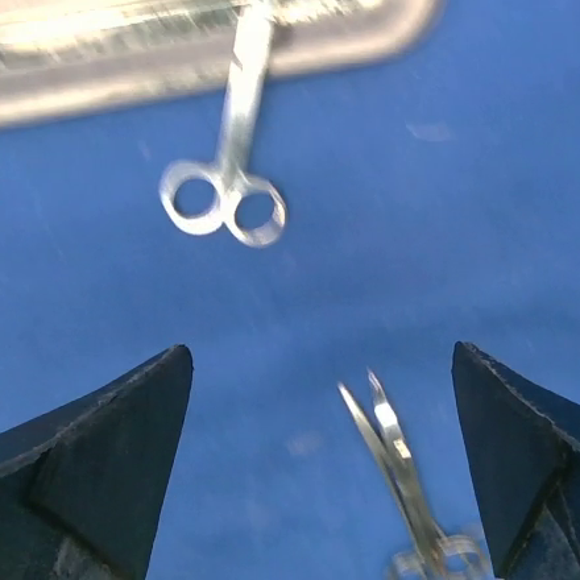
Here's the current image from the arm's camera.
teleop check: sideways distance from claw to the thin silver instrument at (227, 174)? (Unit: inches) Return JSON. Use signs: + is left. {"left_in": 1.8}
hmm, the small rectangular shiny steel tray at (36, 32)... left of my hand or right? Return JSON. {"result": "left"}
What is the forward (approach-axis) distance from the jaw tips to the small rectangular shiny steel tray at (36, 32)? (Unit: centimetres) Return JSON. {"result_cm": 13.1}
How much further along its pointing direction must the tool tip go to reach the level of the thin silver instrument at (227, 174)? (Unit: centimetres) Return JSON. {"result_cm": 10.0}
